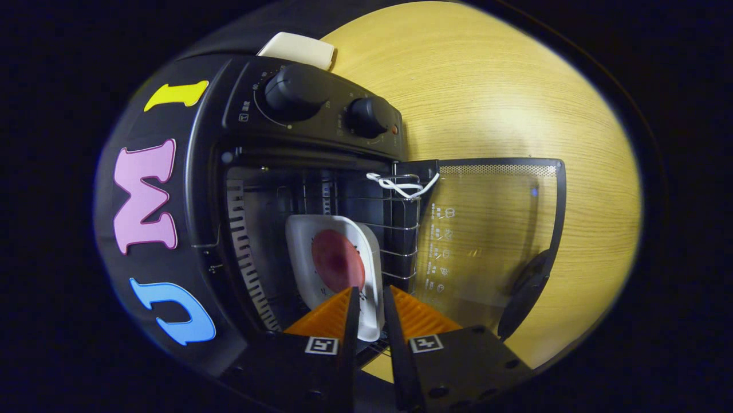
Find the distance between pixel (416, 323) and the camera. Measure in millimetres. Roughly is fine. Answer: 80 millimetres
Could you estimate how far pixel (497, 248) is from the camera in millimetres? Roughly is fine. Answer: 150 millimetres
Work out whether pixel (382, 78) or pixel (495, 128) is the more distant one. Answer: pixel (382, 78)
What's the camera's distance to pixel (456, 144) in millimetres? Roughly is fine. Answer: 170 millimetres
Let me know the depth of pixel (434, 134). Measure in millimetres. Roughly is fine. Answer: 182 millimetres
